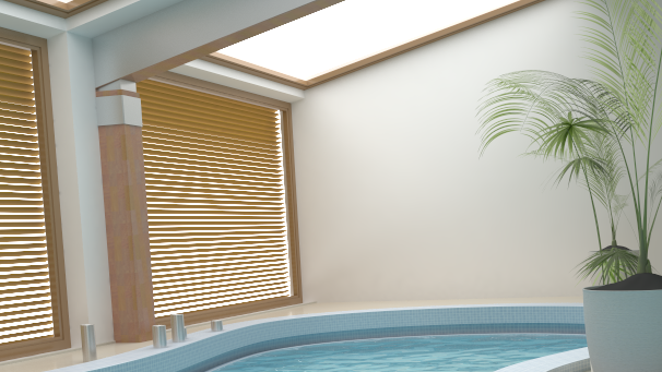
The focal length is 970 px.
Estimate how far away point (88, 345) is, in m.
8.316
